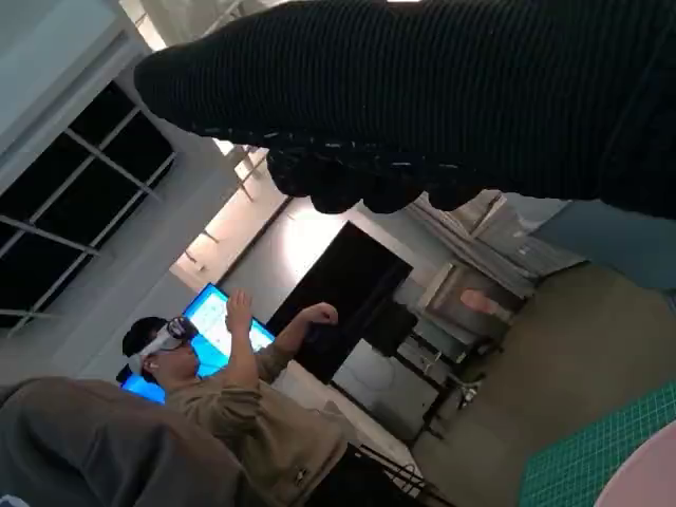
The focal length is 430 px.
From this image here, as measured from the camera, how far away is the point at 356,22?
62mm

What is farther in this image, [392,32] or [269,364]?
[269,364]

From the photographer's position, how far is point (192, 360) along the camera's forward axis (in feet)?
3.94

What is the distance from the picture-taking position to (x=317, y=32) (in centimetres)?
6.4

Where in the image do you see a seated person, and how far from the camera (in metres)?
(212, 413), 0.908 metres

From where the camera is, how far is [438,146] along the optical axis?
61 mm

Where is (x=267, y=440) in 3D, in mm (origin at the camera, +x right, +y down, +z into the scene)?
(-164, 447, 1003)

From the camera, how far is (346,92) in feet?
0.21

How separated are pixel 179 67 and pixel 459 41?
51mm

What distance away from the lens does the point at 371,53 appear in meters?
0.06

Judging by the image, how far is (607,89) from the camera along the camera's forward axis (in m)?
0.05

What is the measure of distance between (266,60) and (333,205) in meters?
0.06

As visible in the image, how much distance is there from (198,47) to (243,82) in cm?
1.4

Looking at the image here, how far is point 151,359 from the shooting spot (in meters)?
1.13

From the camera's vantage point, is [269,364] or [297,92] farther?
[269,364]

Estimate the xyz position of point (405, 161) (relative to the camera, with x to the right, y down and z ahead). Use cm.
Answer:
(1.1, -1.4, 6.6)
